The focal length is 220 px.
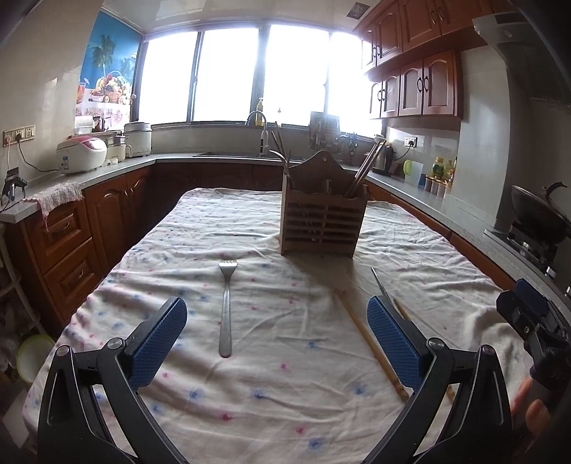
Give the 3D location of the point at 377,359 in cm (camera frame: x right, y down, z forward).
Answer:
(11.2, 13.7, 19.4)

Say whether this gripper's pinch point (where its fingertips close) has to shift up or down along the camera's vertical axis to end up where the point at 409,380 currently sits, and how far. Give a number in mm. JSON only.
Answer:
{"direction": "down", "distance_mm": 18}

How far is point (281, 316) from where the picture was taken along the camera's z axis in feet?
0.836

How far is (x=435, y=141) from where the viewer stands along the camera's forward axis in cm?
118.5

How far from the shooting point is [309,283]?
31.9cm

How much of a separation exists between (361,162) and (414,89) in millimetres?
865

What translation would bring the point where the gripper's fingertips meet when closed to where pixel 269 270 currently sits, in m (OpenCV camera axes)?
(-0.008, 0.022, 0.213)

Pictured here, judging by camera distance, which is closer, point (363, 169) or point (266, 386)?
point (266, 386)

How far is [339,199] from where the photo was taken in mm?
357

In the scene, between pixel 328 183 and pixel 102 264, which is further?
pixel 102 264

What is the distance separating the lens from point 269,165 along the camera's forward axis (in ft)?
4.481

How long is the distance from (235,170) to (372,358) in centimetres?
136.0

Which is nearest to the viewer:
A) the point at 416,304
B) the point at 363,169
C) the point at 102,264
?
the point at 416,304

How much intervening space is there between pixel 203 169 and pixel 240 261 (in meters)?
1.190

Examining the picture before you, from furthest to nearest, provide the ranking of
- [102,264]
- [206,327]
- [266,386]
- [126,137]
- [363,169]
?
[126,137], [102,264], [363,169], [206,327], [266,386]

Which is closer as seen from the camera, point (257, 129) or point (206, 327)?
point (206, 327)

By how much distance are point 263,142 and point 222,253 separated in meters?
1.541

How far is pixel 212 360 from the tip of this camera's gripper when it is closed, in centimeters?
12.0

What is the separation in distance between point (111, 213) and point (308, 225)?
3.552ft

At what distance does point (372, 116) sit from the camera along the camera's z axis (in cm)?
165.5

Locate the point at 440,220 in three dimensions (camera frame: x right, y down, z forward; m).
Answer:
(0.585, -0.048, 0.616)

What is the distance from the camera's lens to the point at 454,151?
991 millimetres

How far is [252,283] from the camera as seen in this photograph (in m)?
0.308

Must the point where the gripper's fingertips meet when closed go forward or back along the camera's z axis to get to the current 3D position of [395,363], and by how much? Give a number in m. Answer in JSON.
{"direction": "back", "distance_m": 0.061}

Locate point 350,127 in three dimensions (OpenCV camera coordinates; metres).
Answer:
(0.753, -1.063, 1.924)

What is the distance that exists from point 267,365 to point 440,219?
754 millimetres

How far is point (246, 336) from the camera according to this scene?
0.727 ft
